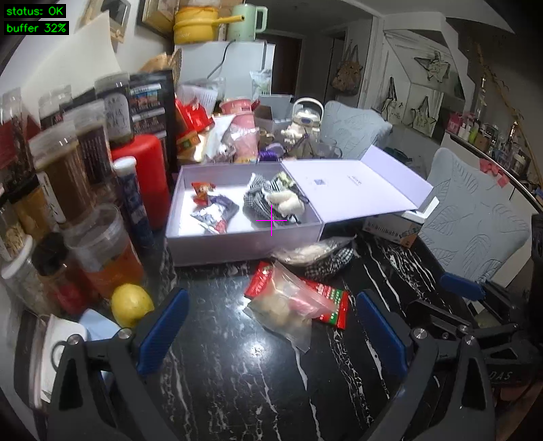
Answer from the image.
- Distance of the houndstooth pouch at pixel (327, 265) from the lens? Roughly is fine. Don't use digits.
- Twenty-eight centimetres.
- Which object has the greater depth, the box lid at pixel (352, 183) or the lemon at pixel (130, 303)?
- The box lid.
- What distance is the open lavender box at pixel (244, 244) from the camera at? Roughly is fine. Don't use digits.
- Twenty-eight centimetres.
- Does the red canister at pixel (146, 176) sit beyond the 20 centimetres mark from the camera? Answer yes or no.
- Yes.
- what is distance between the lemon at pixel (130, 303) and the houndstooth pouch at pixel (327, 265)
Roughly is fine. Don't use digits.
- Twenty-five centimetres.
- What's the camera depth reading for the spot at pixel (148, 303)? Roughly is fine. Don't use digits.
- Nineteen centimetres.
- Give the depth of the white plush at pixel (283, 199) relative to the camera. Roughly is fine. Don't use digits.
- Thirty-three centimetres.
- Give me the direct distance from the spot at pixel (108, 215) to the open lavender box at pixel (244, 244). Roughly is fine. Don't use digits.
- Eighteen centimetres.
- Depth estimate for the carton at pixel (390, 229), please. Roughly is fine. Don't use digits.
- Thirty-six centimetres.
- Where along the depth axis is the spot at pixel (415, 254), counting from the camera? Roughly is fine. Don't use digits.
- Thirty-six centimetres.
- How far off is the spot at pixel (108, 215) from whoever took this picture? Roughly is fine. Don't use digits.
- Nineteen centimetres.
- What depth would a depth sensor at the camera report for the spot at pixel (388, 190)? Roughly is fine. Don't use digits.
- Thirty-eight centimetres.
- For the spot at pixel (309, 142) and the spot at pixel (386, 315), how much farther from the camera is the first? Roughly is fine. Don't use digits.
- Forty centimetres.
